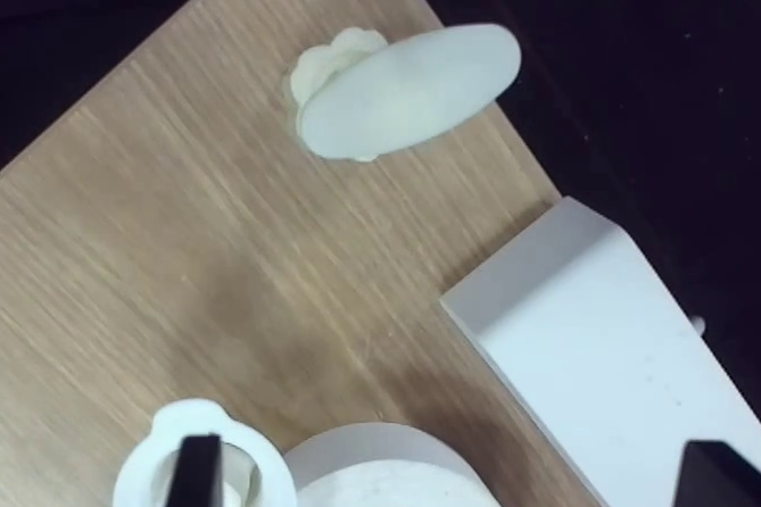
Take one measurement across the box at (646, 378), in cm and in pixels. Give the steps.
True size ~ 7.6 cm
Edges: (558, 450), (700, 336)
Apparent size = sqrt((700 - 558)**2 + (450 - 336)**2) = 182 px
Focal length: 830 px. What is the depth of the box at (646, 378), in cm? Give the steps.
Distance = focal length * true size / apparent size = 830 * 7.6 / 182 = 34.7 cm
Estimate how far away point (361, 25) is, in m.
0.366
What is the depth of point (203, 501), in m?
0.130
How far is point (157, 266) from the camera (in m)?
0.389
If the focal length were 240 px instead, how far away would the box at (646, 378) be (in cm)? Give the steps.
Distance = focal length * true size / apparent size = 240 * 7.6 / 182 = 10.0 cm
